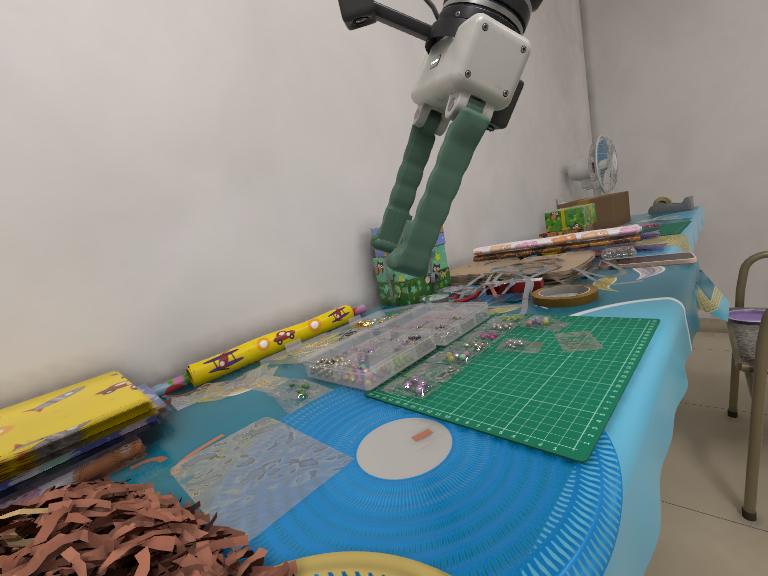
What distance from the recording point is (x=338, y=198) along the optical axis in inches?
29.91

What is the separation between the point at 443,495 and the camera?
22.5 cm

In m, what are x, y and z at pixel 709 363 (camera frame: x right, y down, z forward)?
(1.556, 0.361, 1.682)

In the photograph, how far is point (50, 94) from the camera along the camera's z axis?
0.441 m

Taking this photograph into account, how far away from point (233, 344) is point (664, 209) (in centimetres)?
184.7

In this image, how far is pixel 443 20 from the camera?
9.56 inches

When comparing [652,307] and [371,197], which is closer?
[652,307]

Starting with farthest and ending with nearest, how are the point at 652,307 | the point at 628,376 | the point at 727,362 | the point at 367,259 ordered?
the point at 727,362 > the point at 367,259 > the point at 652,307 > the point at 628,376

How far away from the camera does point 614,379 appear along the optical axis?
314 millimetres

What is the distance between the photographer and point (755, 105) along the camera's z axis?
167.5 cm

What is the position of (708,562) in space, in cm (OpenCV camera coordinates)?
(77.7, 65.7, 84.2)

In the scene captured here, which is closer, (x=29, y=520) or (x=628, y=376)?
(x=29, y=520)

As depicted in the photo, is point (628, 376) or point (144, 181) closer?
point (628, 376)

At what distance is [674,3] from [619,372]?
7.987 feet

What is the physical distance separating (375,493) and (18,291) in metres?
0.484

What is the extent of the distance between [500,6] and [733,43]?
2.354 metres

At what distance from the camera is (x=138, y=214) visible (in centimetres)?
50.4

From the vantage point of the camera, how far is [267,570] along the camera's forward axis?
0.582ft

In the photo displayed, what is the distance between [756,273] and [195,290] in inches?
100.45

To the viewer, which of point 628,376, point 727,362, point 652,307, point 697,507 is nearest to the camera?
point 628,376

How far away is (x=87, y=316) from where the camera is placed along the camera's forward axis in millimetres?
462

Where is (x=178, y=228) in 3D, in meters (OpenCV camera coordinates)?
(-0.315, -0.091, 0.540)

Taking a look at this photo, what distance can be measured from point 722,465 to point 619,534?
135.4 cm
